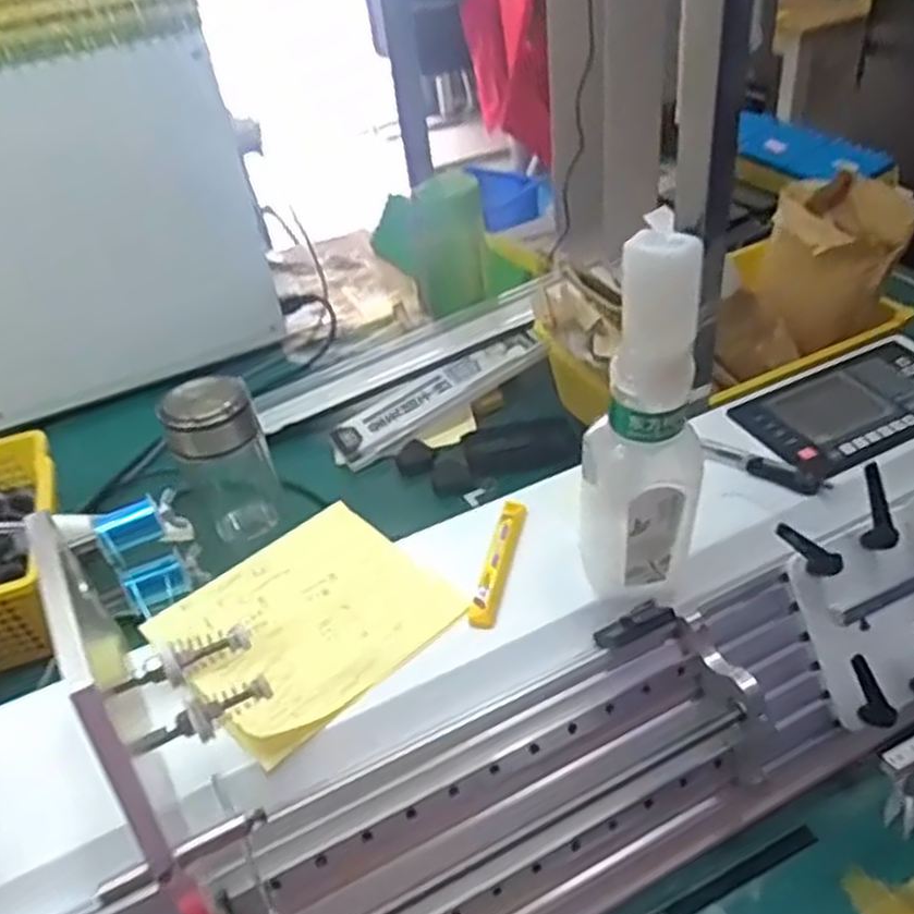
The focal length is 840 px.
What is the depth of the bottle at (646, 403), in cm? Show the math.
Edge pixels: (656, 209), (636, 600)
Real span across the line of sight ~ 21.0 cm
Span in the image = sqrt((656 - 636)**2 + (600 - 209)**2) = 392 px
Distance from the camera = focal length * real span / span in the image = 840 * 21.0 / 392 = 45.0 cm
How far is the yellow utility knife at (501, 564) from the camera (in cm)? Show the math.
Edge pixels: (518, 501), (478, 629)
Real span across the line of sight ~ 8.4 cm
Span in the image = sqrt((518 - 478)**2 + (629 - 501)**2) = 134 px
Distance from the camera = focal length * real span / span in the image = 840 * 8.4 / 134 = 52.7 cm
